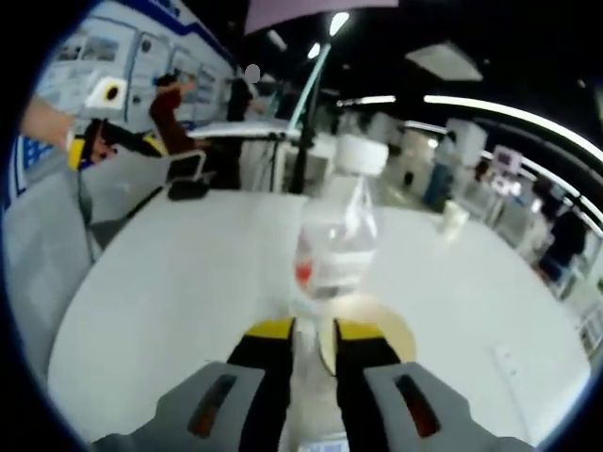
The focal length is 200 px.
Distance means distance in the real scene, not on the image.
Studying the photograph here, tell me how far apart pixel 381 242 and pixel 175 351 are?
1.182ft

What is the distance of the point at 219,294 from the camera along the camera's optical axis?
0.661 ft

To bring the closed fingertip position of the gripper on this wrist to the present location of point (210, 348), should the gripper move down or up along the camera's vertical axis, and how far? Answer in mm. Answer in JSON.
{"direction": "down", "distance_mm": 54}

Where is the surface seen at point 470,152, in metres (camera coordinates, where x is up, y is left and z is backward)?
(1.577, -3.233, -2.832)

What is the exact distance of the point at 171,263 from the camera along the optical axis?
22.0 centimetres

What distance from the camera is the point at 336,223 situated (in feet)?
0.393

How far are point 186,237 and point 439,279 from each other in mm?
428

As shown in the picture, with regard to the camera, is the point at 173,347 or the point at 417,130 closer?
the point at 173,347

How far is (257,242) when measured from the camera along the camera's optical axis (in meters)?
0.299

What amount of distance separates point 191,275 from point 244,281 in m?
0.070

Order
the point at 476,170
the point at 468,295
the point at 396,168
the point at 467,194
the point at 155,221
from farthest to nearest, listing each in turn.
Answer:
1. the point at 396,168
2. the point at 467,194
3. the point at 476,170
4. the point at 155,221
5. the point at 468,295

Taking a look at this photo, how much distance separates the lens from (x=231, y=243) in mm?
283

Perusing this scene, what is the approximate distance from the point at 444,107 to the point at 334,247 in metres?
5.075

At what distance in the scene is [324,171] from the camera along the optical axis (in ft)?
5.874

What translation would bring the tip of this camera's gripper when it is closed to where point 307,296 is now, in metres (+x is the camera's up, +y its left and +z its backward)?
(0.003, 0.013, -0.025)

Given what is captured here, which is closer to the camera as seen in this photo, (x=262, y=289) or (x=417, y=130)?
(x=262, y=289)

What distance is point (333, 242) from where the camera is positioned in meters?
0.122

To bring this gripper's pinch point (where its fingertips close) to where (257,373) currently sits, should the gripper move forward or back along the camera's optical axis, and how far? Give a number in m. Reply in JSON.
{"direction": "back", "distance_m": 0.072}

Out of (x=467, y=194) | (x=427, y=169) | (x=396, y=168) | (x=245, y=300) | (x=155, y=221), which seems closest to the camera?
(x=245, y=300)

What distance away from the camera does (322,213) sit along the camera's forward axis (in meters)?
0.128

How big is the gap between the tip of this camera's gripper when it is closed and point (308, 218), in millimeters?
65

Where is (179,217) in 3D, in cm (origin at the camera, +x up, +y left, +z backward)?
(2.3, 24.1, -31.2)

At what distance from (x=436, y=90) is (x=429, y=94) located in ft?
0.722

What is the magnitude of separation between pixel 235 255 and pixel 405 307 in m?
0.243

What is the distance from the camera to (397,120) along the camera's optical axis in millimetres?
3764

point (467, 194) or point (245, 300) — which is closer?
point (245, 300)

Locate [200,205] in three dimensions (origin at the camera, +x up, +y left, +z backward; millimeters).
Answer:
(50, 225, -364)
